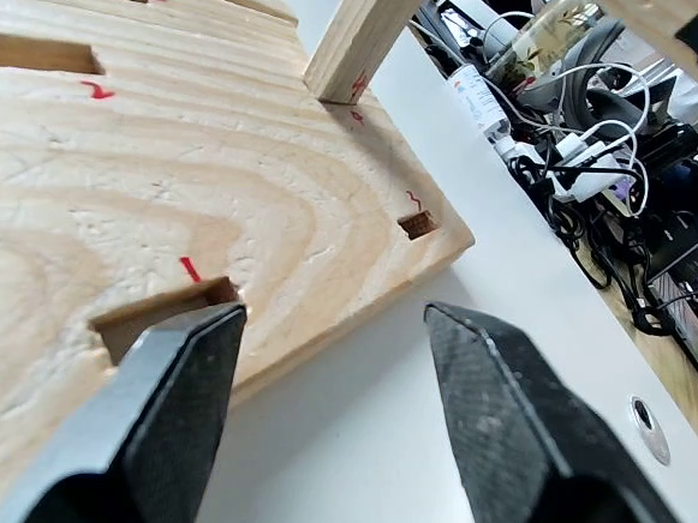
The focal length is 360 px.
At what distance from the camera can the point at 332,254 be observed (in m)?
0.144

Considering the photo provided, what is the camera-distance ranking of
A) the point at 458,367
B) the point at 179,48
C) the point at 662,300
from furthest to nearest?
the point at 662,300 > the point at 179,48 > the point at 458,367

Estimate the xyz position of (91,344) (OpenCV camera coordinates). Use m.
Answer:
(-0.060, 0.019, 0.082)

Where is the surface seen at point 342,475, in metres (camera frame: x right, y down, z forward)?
(-0.002, 0.076, 0.125)

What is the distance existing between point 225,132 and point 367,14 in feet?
0.292

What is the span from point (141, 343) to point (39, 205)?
53 millimetres

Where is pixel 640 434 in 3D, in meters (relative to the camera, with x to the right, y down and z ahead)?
(0.244, 0.145, 0.303)

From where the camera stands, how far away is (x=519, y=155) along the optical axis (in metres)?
0.487

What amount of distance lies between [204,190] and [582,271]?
45.3cm

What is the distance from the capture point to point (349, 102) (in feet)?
0.718

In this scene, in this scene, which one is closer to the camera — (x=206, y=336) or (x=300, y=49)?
(x=206, y=336)

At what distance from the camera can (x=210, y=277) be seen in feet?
0.356

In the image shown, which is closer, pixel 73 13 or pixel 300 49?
pixel 73 13

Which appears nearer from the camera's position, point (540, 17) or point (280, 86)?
point (280, 86)

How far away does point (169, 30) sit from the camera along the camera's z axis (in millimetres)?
160

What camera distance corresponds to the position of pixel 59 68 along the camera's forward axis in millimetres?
125

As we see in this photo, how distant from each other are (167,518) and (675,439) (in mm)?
480

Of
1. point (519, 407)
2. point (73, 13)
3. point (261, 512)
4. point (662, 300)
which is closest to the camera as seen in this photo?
point (519, 407)

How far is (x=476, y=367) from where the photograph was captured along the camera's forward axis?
0.240 feet

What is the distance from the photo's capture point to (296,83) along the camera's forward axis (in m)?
0.199

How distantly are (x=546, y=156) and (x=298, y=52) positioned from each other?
390mm

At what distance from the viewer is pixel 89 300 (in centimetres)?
8.6
